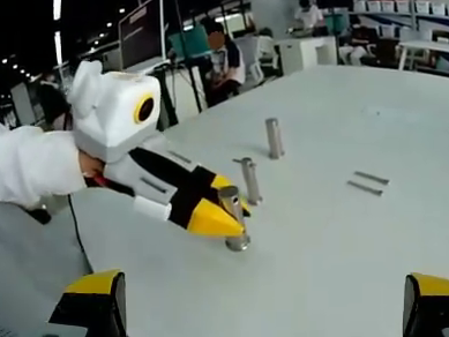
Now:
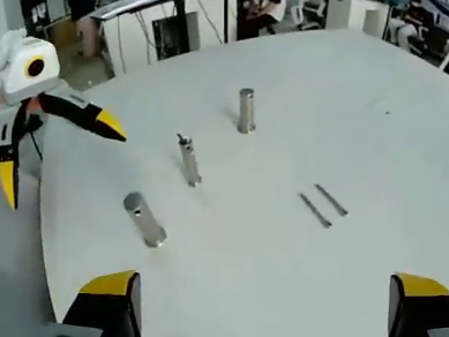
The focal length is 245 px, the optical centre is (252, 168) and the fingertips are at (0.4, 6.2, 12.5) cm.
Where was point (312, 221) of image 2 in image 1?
[366, 195]
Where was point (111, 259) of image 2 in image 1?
[198, 276]
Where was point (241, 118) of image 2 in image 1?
[271, 146]
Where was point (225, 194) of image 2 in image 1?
[287, 201]
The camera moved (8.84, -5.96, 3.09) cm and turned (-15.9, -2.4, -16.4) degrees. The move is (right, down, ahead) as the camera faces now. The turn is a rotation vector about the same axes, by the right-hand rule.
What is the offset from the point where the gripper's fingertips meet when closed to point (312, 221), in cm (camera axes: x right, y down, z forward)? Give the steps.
Same point in image 1: (366, 195)
Lens distortion: too large to triangulate
Estimated depth ≈ 25.2 cm
Right of the camera ≈ 6.4 cm
Down from the camera ≈ 5.7 cm
Offset = (right, down, depth) − fingertips = (6.4, 5.7, 25.2) − (0.4, 6.2, 12.5) = (6.0, -0.5, 12.7) cm
Would the fingertips close on that exact spot? no
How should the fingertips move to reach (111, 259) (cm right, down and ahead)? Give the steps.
Same point in image 1: (198, 276)
Lens distortion: too large to triangulate
Estimated depth ≈ 21.2 cm
Right of the camera ≈ -14.8 cm
Down from the camera ≈ 9.5 cm
Offset = (right, down, depth) − fingertips = (-14.8, 9.5, 21.2) − (0.4, 6.2, 12.5) = (-15.2, 3.3, 8.7) cm
Would the fingertips close on that exact spot? no
